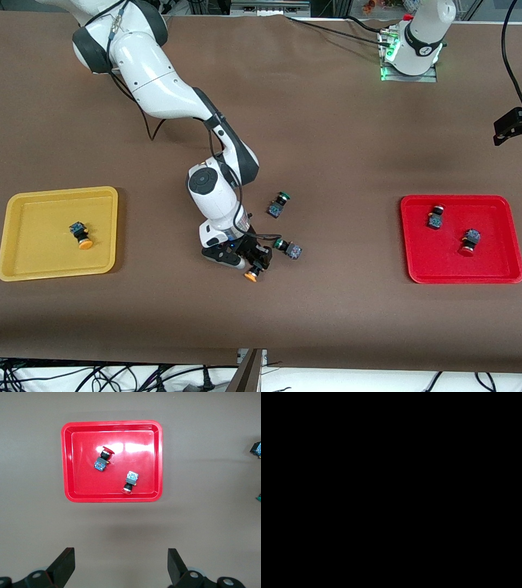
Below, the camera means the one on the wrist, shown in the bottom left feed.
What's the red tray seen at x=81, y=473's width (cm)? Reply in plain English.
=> The red tray seen at x=81, y=473 has a width of 33.1 centimeters.
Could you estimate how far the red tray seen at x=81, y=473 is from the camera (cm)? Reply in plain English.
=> The red tray seen at x=81, y=473 sits 56.0 centimeters from the camera.
